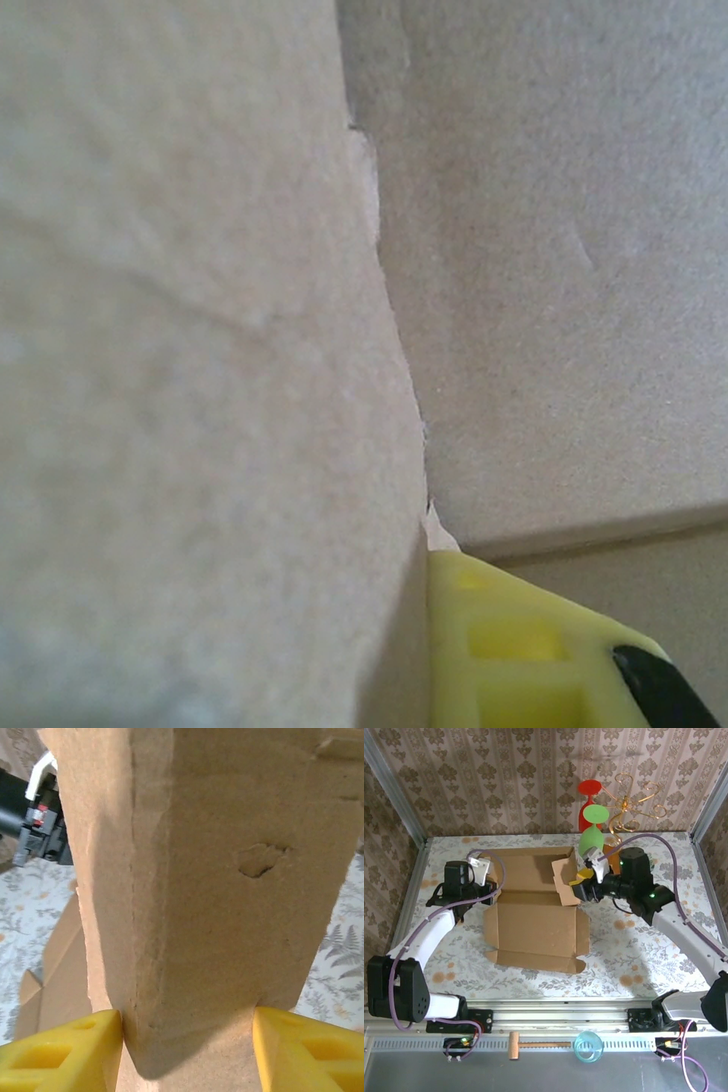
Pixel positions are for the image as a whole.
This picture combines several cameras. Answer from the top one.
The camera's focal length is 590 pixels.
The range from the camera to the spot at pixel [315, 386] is 6 cm.
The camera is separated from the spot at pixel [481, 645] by 7 cm.
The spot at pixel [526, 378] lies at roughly 14 cm from the camera.
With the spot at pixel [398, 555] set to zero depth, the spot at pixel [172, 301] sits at -3 cm.
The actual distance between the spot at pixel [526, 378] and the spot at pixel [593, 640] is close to 8 cm.
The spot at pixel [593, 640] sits 6 cm from the camera.
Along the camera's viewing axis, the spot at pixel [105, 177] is 4 cm out.
